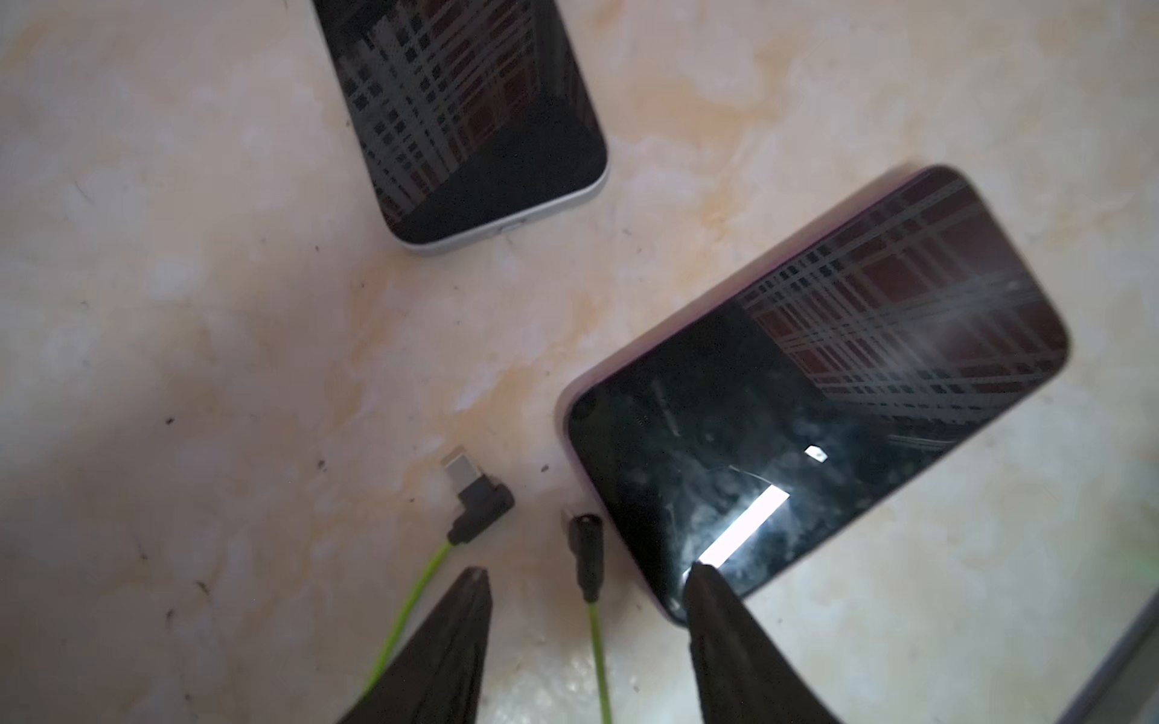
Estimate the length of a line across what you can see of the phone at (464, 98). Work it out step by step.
Physical size: about 6.9 cm
Opposite edges: (357, 133), (576, 62)
Size in the image = sqrt((576 - 357)^2 + (133 - 62)^2) = 230 px
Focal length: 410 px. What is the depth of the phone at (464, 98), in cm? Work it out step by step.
Depth = focal length * physical size / size in the image = 410 * 6.9 / 230 = 12.3 cm
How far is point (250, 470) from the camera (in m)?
0.118
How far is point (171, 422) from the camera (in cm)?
11.8
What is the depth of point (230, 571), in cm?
11.5
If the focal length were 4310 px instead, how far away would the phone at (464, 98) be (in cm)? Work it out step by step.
Depth = focal length * physical size / size in the image = 4310 * 6.9 / 230 = 129.3 cm
